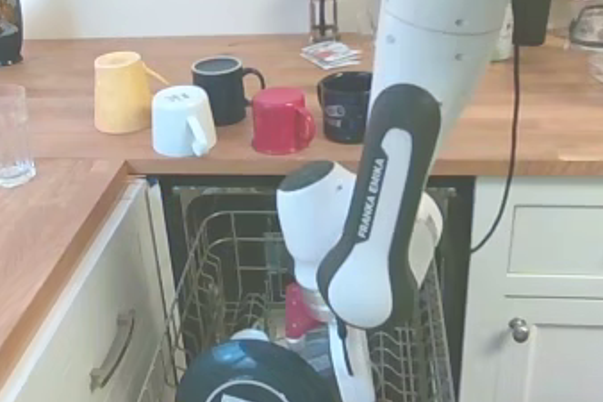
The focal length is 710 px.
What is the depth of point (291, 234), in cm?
79.2
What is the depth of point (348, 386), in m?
0.78
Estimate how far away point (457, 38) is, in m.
0.61
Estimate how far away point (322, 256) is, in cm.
78.6
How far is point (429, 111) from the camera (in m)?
0.61
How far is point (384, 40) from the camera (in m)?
0.65
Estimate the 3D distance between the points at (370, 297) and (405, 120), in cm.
17.7
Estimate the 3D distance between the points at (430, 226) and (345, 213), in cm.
9.2
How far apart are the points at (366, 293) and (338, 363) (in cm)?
14.6
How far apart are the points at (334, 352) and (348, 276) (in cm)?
14.7
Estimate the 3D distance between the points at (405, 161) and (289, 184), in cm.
18.5
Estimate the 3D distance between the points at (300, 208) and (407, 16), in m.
0.25
